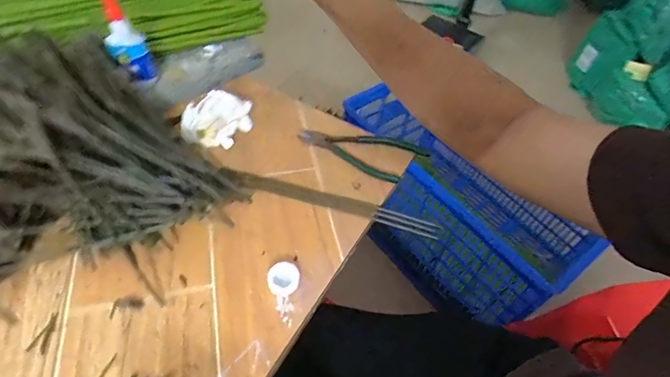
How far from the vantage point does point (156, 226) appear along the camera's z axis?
439 mm

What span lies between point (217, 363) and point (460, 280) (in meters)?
0.732

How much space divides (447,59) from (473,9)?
80.98 inches

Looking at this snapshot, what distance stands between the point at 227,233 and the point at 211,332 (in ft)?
0.375

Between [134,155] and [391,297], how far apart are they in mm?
891

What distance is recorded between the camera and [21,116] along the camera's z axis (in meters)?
0.405

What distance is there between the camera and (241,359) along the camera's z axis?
1.260 feet

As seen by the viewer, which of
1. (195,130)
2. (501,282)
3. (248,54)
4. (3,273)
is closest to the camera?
(3,273)

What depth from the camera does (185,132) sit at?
1.781 ft

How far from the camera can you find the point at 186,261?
44.0 cm

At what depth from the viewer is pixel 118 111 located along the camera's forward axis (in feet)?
1.533

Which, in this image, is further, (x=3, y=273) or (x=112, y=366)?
(x=3, y=273)

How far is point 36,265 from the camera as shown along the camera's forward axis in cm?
42.4

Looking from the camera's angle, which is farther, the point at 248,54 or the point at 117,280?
the point at 248,54

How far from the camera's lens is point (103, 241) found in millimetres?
425

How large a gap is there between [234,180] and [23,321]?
25.0cm

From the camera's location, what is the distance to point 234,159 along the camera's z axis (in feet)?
1.810

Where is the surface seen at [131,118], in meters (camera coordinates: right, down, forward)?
(-0.241, -0.082, 0.475)

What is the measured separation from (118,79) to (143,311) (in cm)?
28.0

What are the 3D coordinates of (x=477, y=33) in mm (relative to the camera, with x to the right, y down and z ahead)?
(720, -783, 2029)

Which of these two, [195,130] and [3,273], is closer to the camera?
[3,273]

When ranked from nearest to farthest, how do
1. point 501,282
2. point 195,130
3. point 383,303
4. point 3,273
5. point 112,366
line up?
point 112,366 → point 3,273 → point 195,130 → point 501,282 → point 383,303

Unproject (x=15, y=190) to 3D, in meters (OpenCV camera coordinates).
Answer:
(-0.342, 0.002, 0.430)
